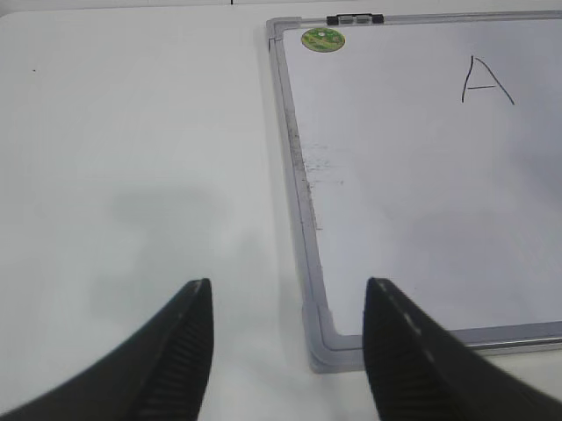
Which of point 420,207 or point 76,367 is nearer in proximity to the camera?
point 76,367

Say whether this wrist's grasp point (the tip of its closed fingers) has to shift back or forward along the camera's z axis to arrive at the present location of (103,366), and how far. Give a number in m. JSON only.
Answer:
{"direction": "back", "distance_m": 0.043}

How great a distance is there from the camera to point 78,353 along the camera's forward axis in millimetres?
303

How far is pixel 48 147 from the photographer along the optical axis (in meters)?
0.426

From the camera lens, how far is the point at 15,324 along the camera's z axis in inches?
12.42

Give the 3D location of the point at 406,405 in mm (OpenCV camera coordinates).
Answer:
(25, 42, 87)

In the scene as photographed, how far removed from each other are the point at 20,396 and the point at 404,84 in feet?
1.467

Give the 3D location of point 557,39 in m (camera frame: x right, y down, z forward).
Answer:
(0.348, -0.198, 0.548)

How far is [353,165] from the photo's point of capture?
406mm

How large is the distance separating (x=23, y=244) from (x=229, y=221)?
0.168m

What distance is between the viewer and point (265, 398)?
0.287 meters

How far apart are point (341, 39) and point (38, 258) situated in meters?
0.408

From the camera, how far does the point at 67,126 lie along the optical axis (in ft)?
1.460

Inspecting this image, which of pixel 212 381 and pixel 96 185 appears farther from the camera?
pixel 96 185

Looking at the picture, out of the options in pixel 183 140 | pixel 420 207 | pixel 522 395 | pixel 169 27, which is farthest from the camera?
pixel 169 27

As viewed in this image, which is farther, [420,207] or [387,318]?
[420,207]

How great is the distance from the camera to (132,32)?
0.555 metres

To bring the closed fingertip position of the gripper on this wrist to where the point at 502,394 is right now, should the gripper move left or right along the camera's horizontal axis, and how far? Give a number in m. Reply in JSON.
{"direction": "right", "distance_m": 0.031}

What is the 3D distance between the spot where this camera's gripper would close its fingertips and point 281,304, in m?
0.213

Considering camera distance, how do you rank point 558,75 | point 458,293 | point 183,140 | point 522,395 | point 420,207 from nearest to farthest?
point 522,395 → point 458,293 → point 420,207 → point 183,140 → point 558,75

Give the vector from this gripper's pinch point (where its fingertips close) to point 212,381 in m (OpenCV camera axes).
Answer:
(-0.049, 0.090, 0.173)

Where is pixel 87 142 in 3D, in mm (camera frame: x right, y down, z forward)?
(-192, -53, 431)

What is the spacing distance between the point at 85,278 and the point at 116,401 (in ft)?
0.998

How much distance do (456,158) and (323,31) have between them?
24.6cm

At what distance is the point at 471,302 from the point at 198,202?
23.7cm

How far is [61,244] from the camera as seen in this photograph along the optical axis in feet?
1.174

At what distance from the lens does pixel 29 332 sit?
0.312m
